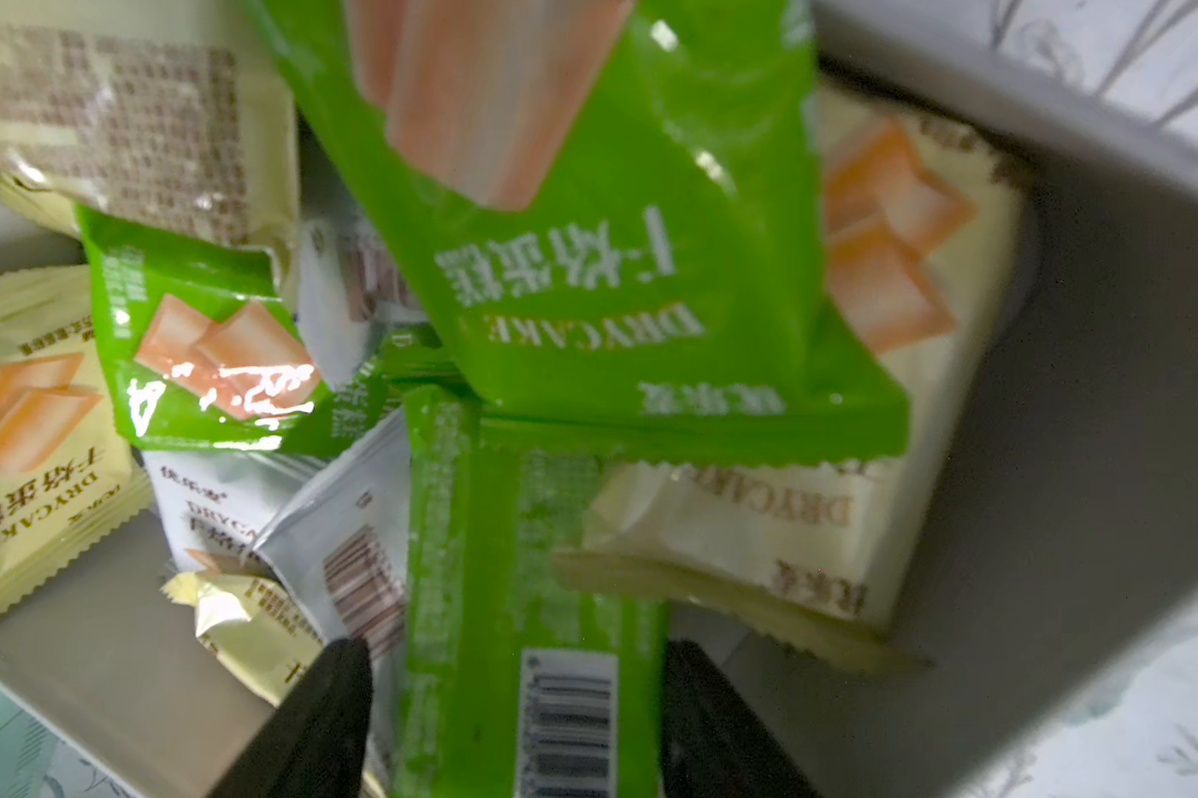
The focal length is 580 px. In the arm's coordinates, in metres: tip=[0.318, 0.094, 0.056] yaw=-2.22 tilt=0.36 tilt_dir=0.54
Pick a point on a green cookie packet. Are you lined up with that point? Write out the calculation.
Green cookie packet: at (209, 368)
Where the gripper would land: (521, 670)
Offset right in the image ≈ -0.067 m
Offset up in the image ≈ 0.038 m
Image right, in the arm's axes = (cos(yaw), sin(yaw)) = (cos(-2.22), sin(-2.22)) = (-0.605, -0.797)
Image up, in the arm's axes = (-sin(yaw), cos(yaw)) = (0.797, -0.605)
Move = offset right × image right + offset up × image up = -0.067 × (-0.605, -0.797) + 0.038 × (0.797, -0.605) = (0.071, 0.030) m
Target = tip + move = (0.318, 0.094) + (0.071, 0.030) = (0.389, 0.124) m
Distance to move = √(0.071² + 0.030²) = 0.077 m
Lined up (within 0.02 m)? 0.077 ≥ 0.02, so no
